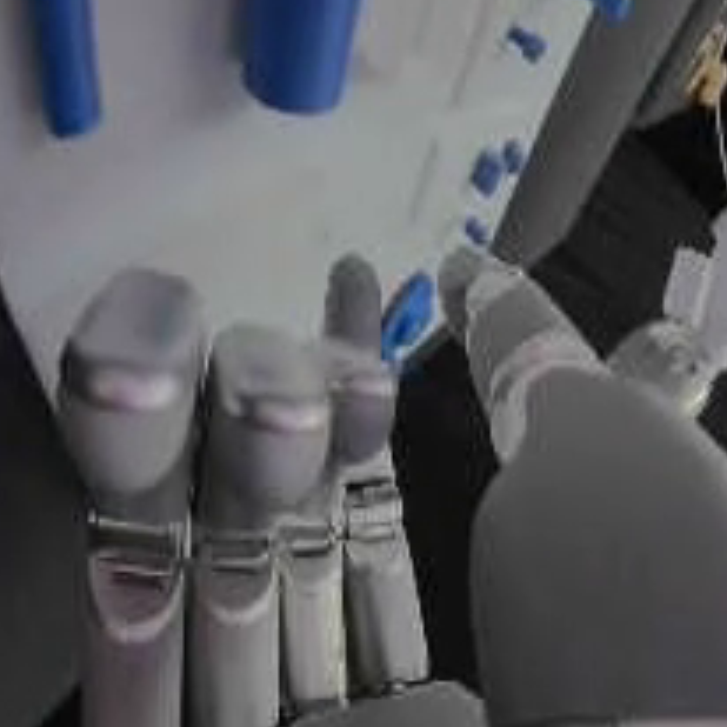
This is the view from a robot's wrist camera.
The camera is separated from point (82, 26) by 3 inches.
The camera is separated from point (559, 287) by 53 inches.
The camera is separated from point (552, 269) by 54 inches.
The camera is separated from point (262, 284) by 9 inches.
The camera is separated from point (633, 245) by 65 inches.
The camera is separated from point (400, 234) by 12 inches.
